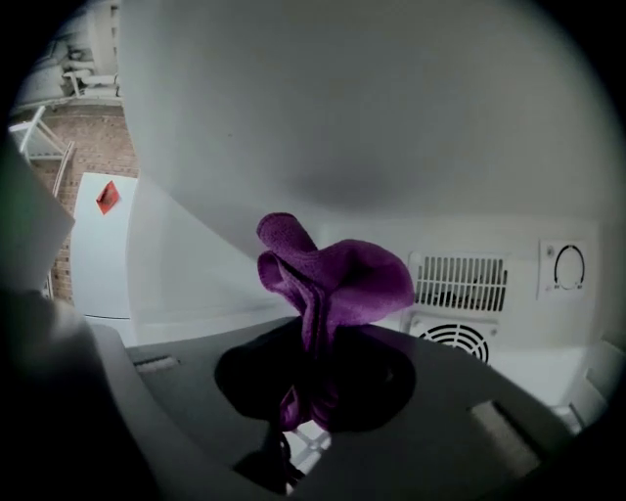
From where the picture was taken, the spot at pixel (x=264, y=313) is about 150 mm away.
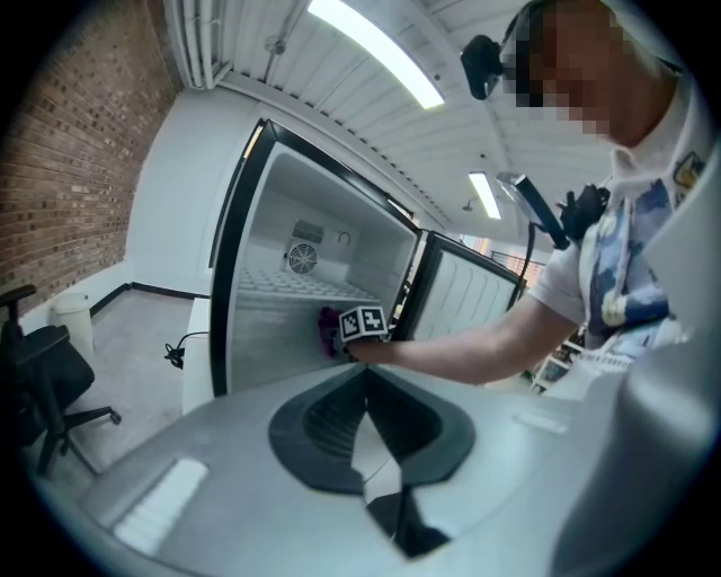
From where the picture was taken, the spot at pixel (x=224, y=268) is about 162 mm away.
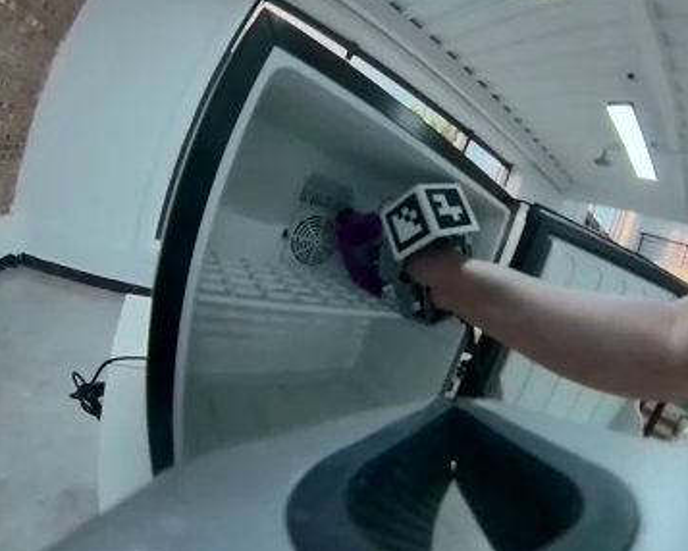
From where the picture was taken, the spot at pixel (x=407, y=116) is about 233 mm away.
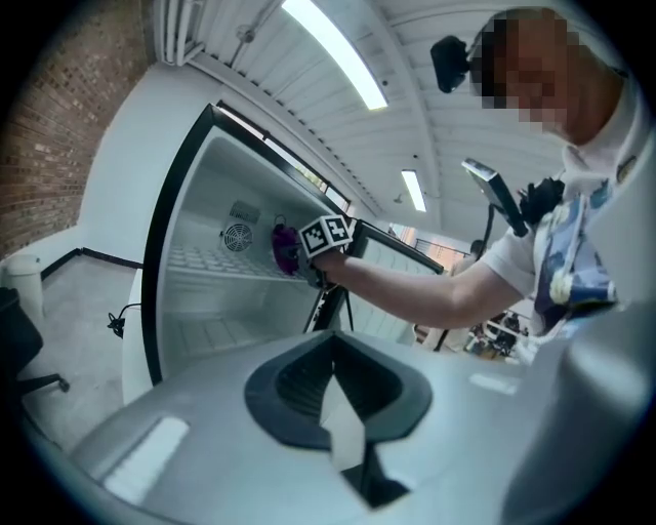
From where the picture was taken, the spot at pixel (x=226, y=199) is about 328 mm away.
